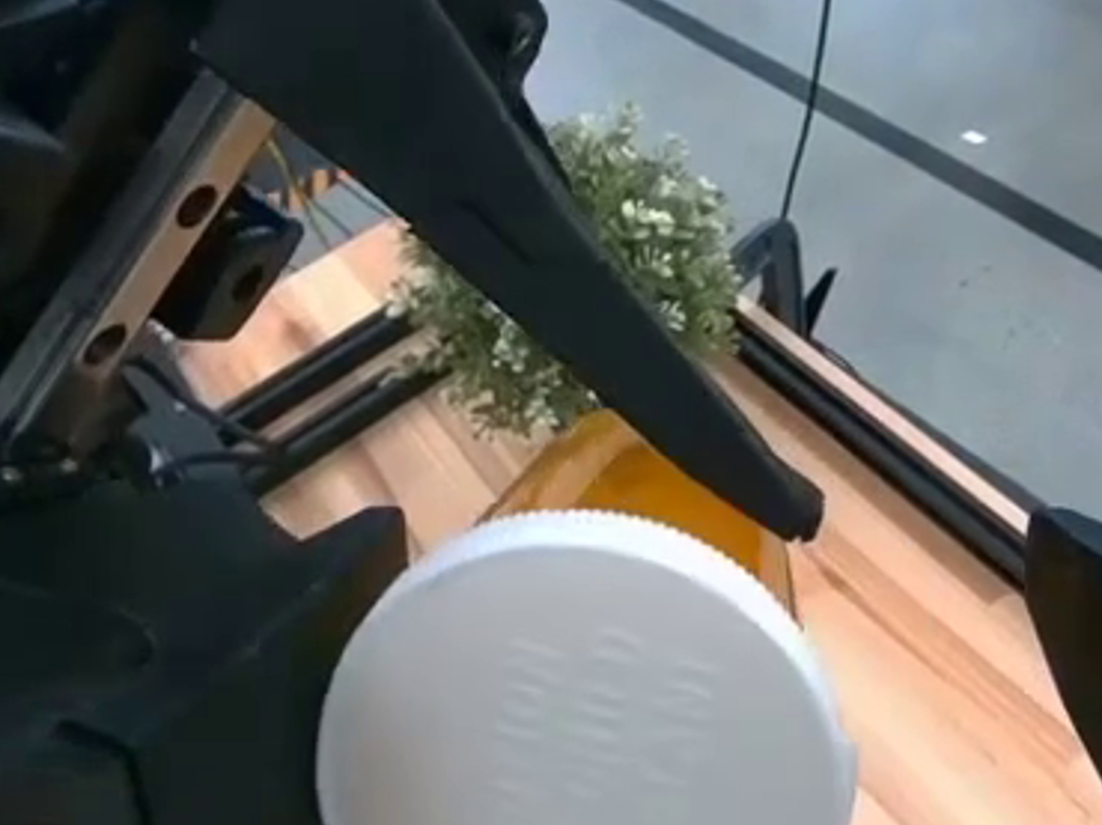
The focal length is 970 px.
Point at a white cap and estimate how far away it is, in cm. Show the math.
Pixel: (588, 755)
Edges: (326, 710), (835, 710)
Size in pixels = 835 − 326 = 509 px
Physical size ≈ 4.4 cm
Distance = focal length × physical size ÷ size in pixels = 970 × 4.4 ÷ 509 = 8.4 cm
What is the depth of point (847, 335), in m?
1.746
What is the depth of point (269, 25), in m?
0.089
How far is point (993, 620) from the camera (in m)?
0.503
